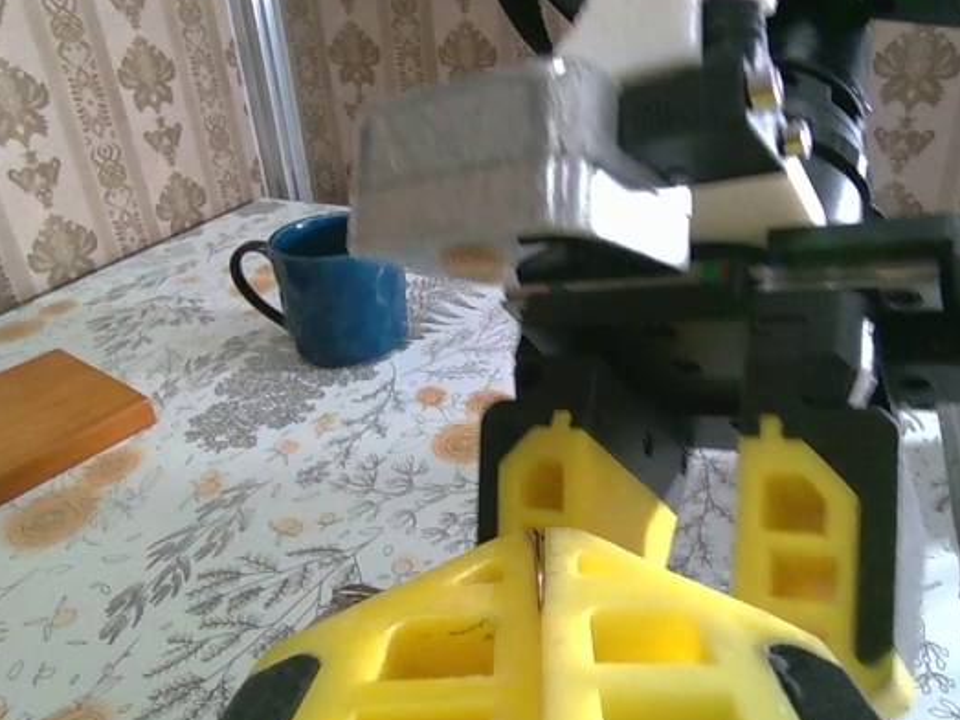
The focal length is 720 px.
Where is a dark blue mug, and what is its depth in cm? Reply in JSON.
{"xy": [346, 311], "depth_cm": 47.3}
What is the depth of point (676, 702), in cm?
5.9
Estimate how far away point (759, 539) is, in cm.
11.8
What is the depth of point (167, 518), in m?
0.37
